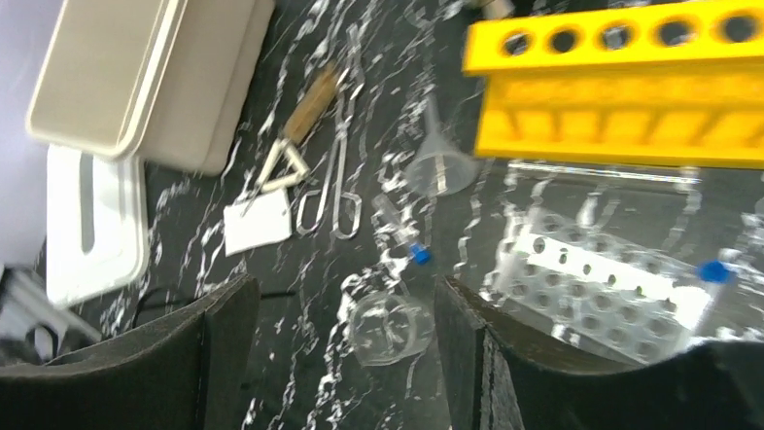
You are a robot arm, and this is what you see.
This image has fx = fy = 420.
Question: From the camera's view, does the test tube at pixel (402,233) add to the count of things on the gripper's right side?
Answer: yes

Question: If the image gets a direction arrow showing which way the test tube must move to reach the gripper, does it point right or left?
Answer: left

